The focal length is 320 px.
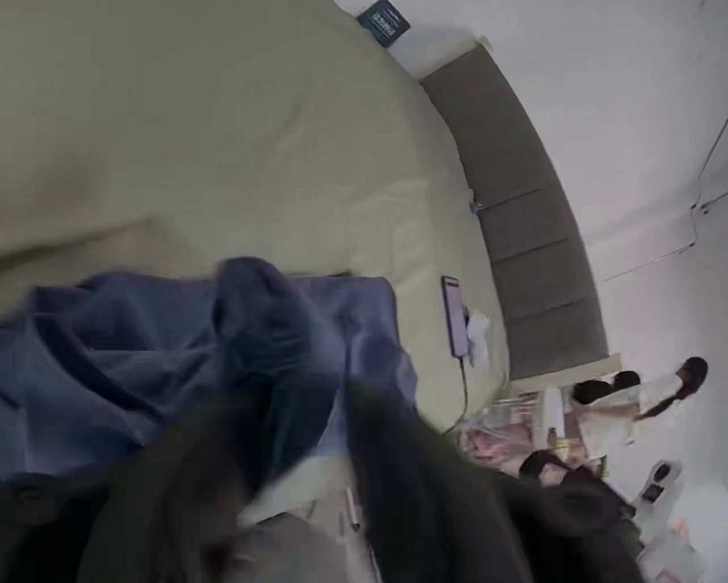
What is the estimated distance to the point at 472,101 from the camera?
0.94 meters

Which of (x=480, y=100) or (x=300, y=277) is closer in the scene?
(x=300, y=277)

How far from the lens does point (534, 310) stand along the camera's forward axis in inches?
31.36

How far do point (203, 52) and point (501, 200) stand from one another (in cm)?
84.2

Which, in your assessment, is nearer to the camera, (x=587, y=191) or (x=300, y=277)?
(x=300, y=277)

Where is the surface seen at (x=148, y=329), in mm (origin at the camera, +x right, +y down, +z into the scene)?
(-125, 26, 161)

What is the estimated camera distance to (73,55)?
13.9cm

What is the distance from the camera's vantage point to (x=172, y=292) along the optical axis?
0.601ft

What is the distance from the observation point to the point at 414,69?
110.4 cm

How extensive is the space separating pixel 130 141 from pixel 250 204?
127mm

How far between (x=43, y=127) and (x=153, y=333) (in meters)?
0.17

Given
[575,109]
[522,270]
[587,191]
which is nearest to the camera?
[522,270]

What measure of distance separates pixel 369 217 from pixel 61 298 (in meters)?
0.40

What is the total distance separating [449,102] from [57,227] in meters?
1.17

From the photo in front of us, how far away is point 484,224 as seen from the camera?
0.89m

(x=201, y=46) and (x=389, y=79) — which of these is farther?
(x=389, y=79)

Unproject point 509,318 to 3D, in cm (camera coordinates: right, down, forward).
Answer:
(39.5, 8.0, 83.0)

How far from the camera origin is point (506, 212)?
2.825ft

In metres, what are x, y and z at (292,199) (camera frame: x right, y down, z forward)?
(-0.077, -0.100, 0.335)

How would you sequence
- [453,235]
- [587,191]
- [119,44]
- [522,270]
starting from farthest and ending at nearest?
1. [587,191]
2. [522,270]
3. [453,235]
4. [119,44]

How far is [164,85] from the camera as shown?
0.22 m

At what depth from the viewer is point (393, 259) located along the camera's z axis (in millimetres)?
494

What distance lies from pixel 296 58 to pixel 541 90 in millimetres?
1481
